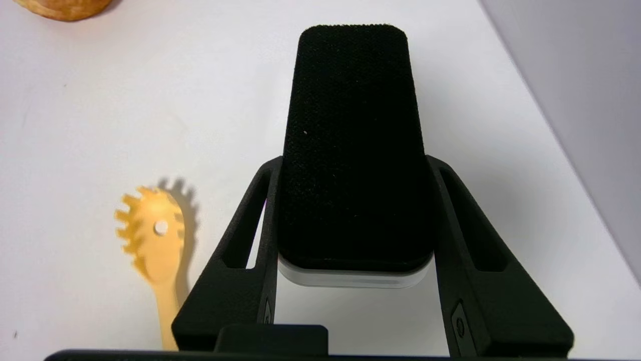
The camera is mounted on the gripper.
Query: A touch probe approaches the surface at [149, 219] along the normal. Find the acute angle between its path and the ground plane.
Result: approximately 78°
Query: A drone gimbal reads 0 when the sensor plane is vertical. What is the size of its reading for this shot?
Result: approximately 74°
